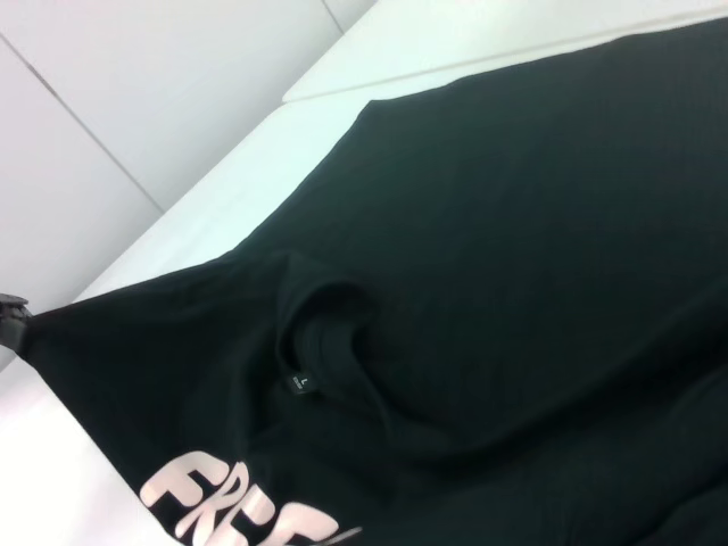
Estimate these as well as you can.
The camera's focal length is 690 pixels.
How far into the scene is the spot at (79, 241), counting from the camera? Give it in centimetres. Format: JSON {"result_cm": 90.1}
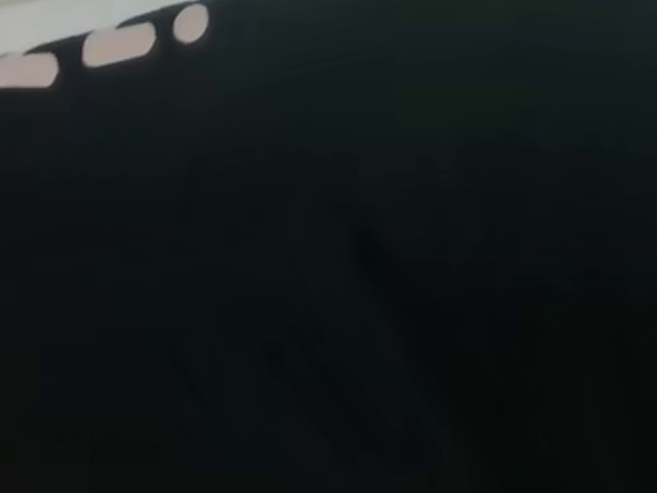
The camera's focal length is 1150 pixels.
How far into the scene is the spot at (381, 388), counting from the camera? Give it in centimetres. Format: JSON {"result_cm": 27.6}
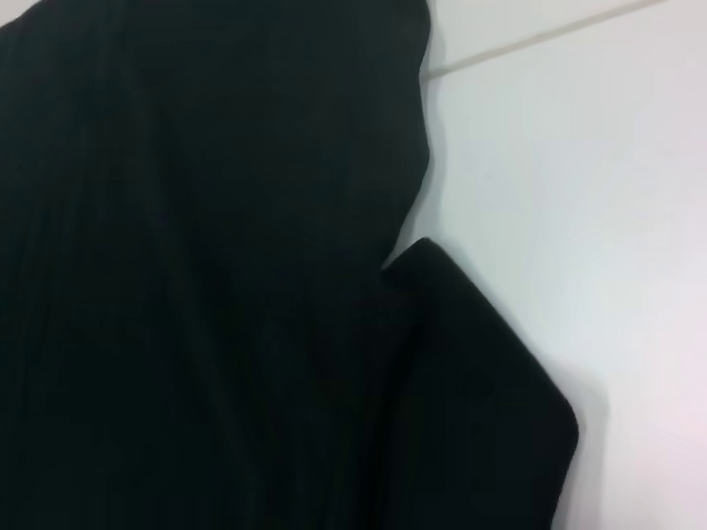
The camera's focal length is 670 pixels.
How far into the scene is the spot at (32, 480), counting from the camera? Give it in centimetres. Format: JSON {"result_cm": 31.9}
